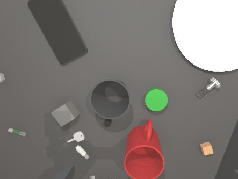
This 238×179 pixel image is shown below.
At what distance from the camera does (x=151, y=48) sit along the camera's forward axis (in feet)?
1.473

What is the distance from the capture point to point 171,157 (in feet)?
1.602

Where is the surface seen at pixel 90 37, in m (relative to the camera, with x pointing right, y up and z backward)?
(-0.066, 0.123, -0.460)

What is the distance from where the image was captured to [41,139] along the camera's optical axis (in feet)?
1.703

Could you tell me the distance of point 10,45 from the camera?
48.4cm

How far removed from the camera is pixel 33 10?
1.497 ft

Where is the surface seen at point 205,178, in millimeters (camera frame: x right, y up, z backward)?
(242, -246, -488)

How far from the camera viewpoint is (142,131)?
44.2 cm

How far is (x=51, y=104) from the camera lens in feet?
1.637

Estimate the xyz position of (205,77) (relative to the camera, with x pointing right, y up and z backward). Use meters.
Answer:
(0.212, 0.030, -0.446)

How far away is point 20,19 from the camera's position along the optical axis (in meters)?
0.471

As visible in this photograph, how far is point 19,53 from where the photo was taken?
1.591 feet
